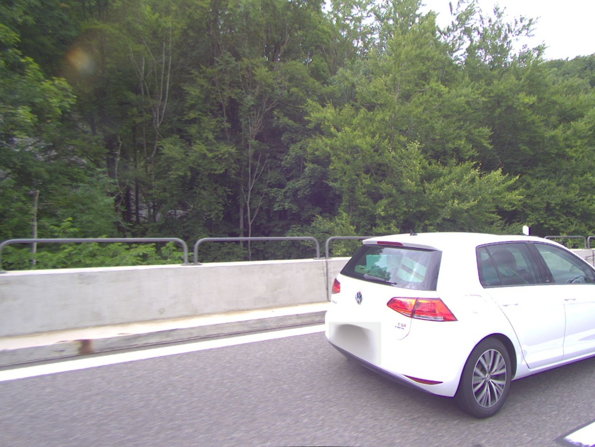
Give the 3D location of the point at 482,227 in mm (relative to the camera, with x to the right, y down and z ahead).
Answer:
(7214, 139, 13796)

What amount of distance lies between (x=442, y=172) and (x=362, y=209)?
333 cm

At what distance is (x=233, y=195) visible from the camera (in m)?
21.3

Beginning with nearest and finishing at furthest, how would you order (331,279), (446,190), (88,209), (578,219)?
(331,279)
(446,190)
(88,209)
(578,219)

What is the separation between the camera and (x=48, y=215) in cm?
1493

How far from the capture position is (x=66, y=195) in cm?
1427

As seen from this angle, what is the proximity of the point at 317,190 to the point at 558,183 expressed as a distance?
1231cm

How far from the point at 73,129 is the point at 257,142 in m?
9.56

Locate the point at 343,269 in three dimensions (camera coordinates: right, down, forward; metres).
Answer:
(0.31, 0.30, 2.43)

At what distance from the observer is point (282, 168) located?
18.0 m

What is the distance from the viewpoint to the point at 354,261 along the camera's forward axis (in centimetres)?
242

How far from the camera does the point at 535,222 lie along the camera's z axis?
17.8 meters

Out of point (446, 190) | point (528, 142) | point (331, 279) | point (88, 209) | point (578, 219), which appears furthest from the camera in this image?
point (528, 142)

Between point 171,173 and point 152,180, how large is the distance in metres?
1.28

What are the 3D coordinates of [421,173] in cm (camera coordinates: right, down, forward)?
(470, -182, 1356)

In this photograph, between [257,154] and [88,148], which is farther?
[257,154]

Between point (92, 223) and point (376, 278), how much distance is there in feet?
44.0

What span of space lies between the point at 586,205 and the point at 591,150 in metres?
7.29

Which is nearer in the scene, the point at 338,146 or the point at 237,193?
the point at 338,146

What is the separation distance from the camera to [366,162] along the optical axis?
14388 millimetres

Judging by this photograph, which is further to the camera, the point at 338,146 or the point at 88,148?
the point at 88,148

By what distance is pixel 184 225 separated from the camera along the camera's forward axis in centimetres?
1704

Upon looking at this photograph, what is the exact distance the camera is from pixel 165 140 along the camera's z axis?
17.1 metres
